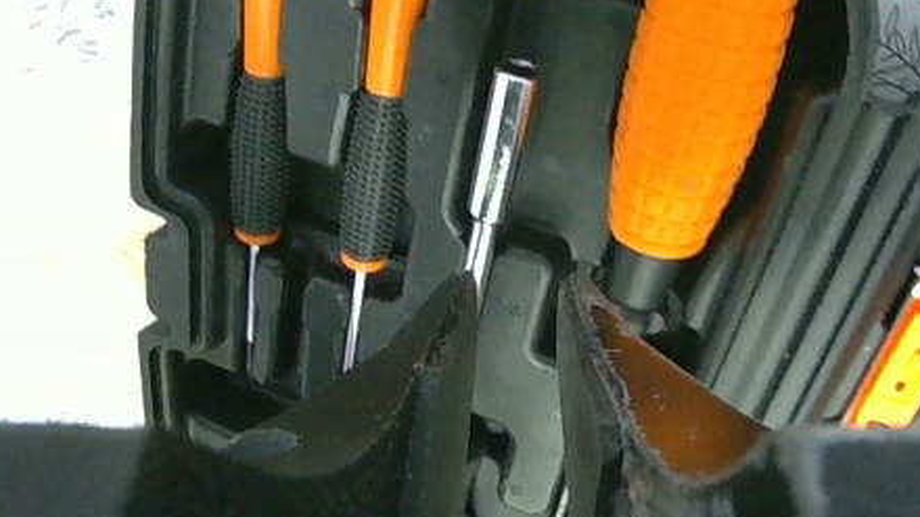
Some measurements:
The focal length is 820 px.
Should a planner that only sees the left half of the picture be able to grasp the fat orange gridded handle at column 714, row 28? no
Which vertical edge of the picture, right or left, is nearest to the fat orange gridded handle? right
